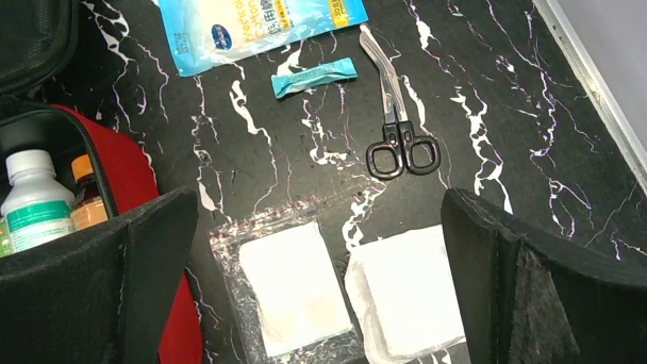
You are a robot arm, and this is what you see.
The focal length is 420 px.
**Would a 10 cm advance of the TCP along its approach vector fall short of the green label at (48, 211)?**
No

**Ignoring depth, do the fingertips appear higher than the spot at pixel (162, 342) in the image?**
Yes

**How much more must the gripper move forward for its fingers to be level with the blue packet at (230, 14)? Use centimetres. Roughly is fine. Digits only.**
25

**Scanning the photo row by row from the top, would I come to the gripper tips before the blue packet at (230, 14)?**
No

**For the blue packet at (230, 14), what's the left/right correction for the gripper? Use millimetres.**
left by 86

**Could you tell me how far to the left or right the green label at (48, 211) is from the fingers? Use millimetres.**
left by 202

